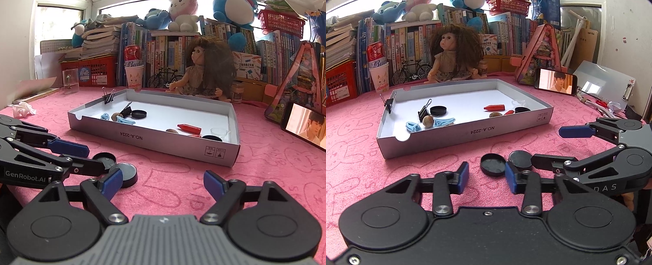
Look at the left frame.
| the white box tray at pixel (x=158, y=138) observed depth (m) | 0.221 |
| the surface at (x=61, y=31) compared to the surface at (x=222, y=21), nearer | surface at (x=222, y=21) |
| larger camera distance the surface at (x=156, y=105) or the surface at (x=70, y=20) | surface at (x=70, y=20) |
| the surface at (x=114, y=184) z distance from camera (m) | 0.110 |
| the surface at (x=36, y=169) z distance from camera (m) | 0.090 |
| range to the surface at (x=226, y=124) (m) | 0.335 |
